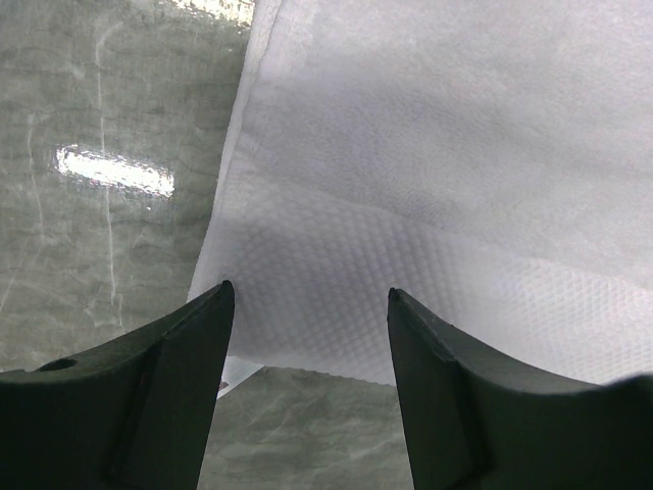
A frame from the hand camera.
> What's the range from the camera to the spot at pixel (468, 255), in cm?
16.3 centimetres
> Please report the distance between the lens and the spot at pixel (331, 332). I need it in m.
0.165 metres
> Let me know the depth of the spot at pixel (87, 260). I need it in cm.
14.9 centimetres
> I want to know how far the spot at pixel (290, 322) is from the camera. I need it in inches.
6.3 inches
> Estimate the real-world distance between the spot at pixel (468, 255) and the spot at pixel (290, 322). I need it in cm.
7.7 centimetres
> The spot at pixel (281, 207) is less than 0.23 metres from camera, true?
yes
